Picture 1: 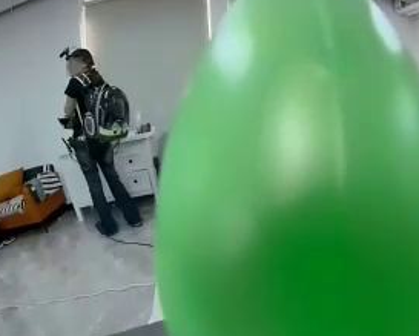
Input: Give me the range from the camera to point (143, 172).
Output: 252 centimeters.
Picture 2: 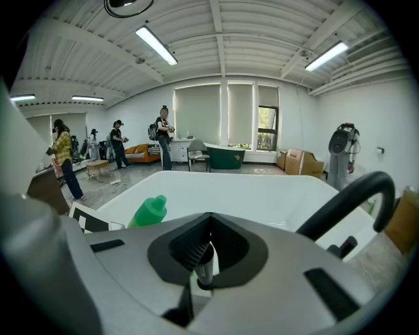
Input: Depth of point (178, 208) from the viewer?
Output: 65 centimeters.
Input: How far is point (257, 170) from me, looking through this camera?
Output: 249 centimeters.
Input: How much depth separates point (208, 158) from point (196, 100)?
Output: 71 centimeters.
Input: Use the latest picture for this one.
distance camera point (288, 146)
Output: 261 centimeters.
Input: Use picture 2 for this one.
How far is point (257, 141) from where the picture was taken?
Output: 282 centimeters.
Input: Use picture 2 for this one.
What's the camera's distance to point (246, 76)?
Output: 226 centimeters.
